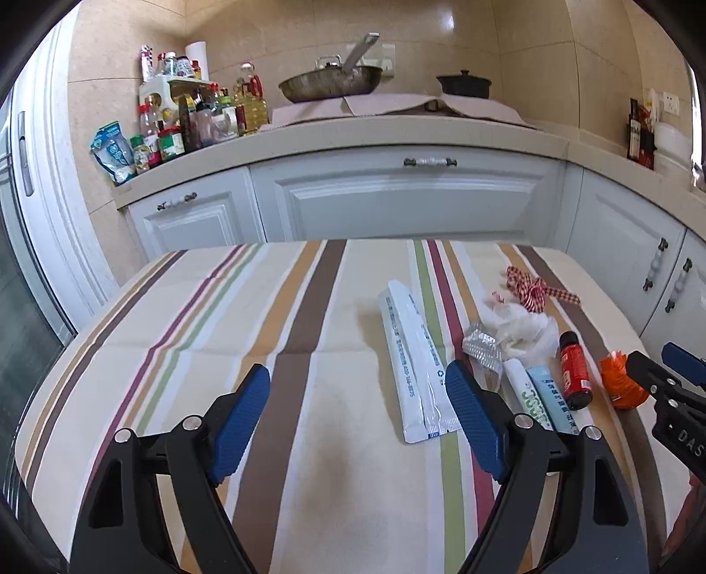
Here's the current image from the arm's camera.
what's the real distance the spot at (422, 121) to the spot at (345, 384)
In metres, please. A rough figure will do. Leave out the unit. 0.51
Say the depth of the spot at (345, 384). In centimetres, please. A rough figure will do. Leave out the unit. 20
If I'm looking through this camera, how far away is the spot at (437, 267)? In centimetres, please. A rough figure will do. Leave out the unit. 32
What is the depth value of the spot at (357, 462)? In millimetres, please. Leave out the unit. 145
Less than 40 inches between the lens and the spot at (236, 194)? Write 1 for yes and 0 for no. 1
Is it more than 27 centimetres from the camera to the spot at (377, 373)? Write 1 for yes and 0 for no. 0
